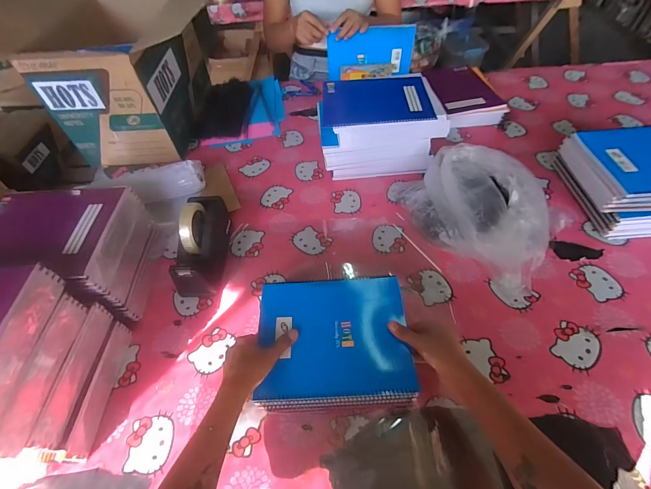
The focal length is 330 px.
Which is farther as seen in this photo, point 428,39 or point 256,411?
point 428,39

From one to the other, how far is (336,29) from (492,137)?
1.799 feet

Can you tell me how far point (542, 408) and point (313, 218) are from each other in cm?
56.3

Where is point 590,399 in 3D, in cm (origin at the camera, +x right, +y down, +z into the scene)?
(42.4, 24.7, 52.8)

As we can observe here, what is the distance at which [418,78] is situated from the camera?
846 mm

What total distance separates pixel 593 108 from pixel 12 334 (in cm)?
144.6

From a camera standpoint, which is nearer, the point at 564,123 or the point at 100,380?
the point at 100,380

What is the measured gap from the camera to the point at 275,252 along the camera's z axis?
739mm

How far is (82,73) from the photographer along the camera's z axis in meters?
0.78

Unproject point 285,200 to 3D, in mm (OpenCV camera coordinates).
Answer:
(-102, -112, 843)

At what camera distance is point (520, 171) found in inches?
26.73

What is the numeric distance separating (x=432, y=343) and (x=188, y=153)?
85.9 cm

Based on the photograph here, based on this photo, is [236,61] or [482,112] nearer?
[482,112]

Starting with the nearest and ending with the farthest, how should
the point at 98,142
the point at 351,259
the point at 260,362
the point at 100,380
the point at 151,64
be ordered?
1. the point at 260,362
2. the point at 100,380
3. the point at 351,259
4. the point at 151,64
5. the point at 98,142

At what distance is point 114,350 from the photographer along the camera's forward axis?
58.9 centimetres

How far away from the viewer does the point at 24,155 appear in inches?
83.31

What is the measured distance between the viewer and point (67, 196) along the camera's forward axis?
28.77 inches

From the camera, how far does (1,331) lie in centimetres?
40.8

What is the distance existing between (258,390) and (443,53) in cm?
241.8

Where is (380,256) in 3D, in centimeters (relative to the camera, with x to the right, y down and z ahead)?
(11.9, 2.6, 72.0)

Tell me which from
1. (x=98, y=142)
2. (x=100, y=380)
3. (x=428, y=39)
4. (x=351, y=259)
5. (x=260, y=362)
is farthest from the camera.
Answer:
(x=428, y=39)

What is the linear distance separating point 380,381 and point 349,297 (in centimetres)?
14.6

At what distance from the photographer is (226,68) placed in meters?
2.32
